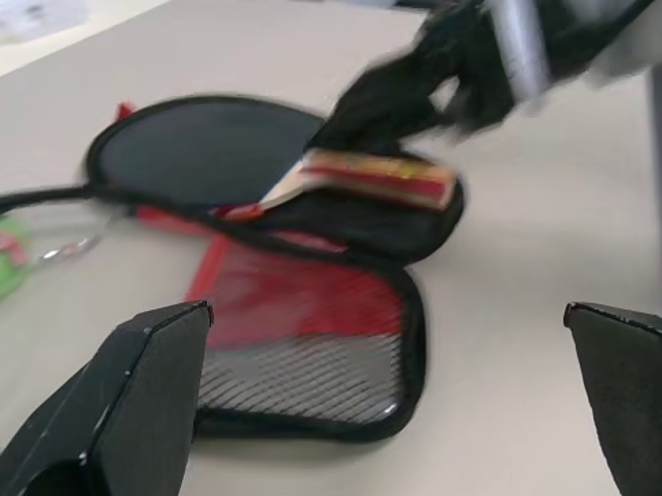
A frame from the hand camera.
Question: Is it the case that pixel column 178, row 107 is closer to the camera than pixel column 369, row 221?
1) No
2) Yes
Answer: 1

Question: Which is at less depth: pixel column 273, row 465 or pixel column 236, row 217?
1) pixel column 273, row 465
2) pixel column 236, row 217
Answer: 1

Question: Please report the distance between the lens and pixel column 436, row 195.
1) 33.0 cm
2) 19.1 cm
Answer: 1

Question: depth check: pixel column 568, row 37 vs pixel column 199, row 310, which is farther
1) pixel column 199, row 310
2) pixel column 568, row 37
Answer: 2

